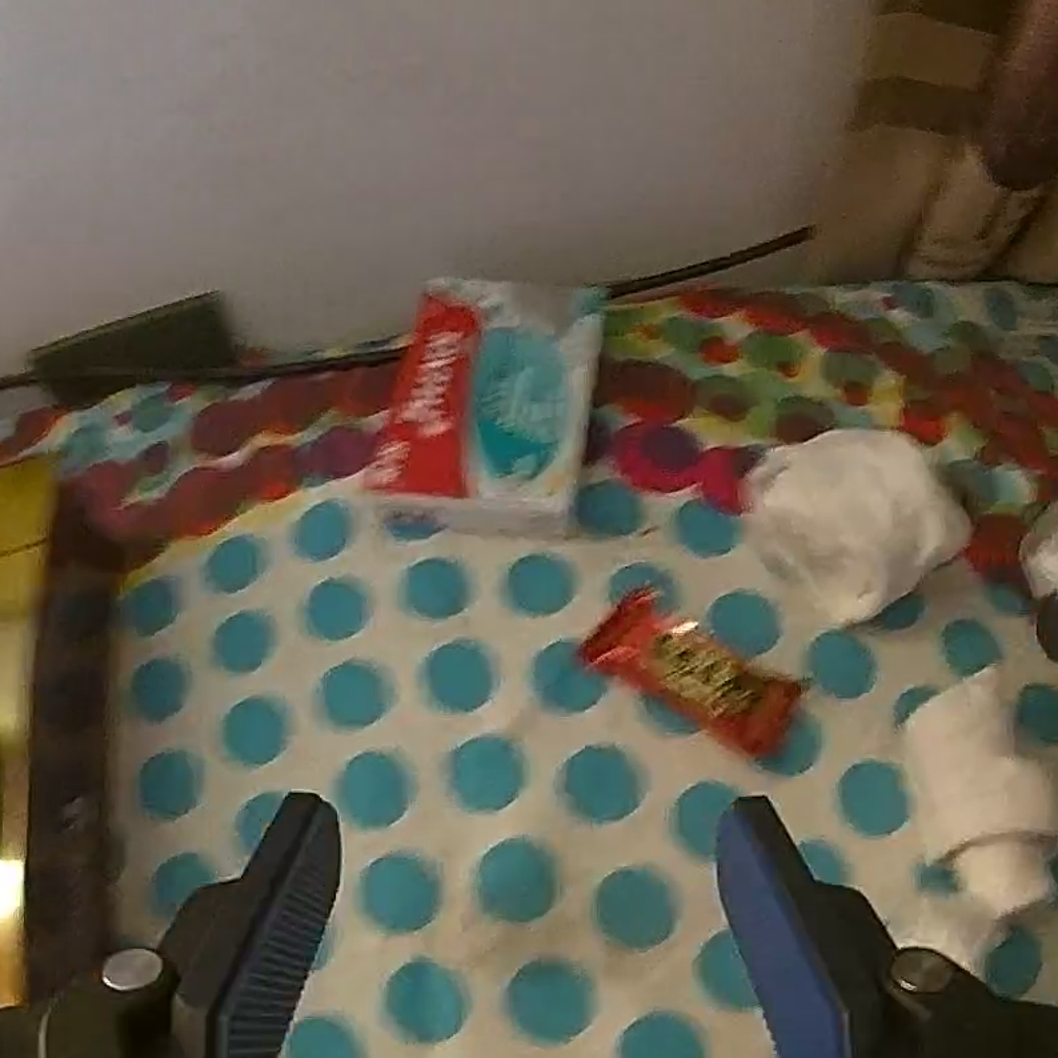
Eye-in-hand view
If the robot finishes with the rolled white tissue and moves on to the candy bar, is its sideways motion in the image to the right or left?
left
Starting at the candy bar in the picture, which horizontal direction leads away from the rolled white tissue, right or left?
left
